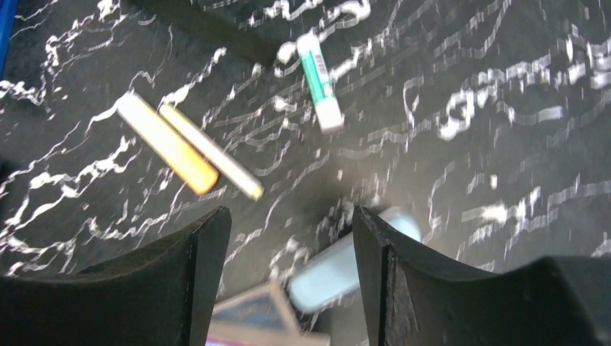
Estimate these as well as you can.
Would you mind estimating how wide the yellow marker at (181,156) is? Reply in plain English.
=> Maybe 24 mm.
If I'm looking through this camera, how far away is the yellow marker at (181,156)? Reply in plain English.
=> The camera is 274 mm from the yellow marker at (181,156).
